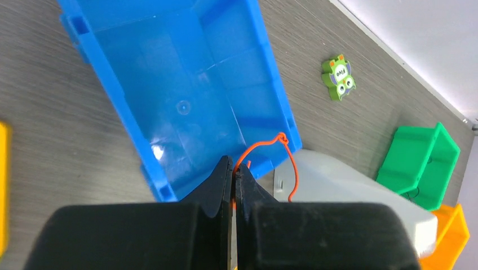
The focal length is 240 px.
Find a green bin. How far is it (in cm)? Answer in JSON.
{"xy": [415, 171], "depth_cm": 45.5}
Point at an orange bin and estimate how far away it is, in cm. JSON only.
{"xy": [454, 233], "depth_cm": 59.9}
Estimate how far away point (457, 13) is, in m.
0.38
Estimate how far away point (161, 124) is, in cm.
29.6
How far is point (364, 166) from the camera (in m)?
0.50
